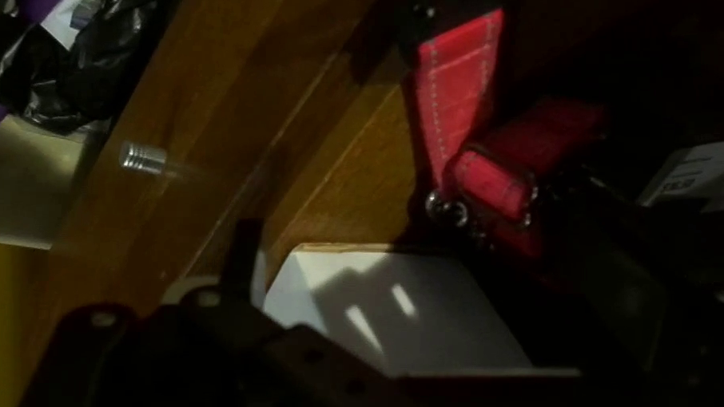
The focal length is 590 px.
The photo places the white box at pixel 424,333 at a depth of 0.204 metres.
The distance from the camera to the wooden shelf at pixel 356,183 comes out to 0.197 metres.
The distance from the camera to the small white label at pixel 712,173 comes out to 0.298 metres.
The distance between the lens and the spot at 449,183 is 0.199 metres.
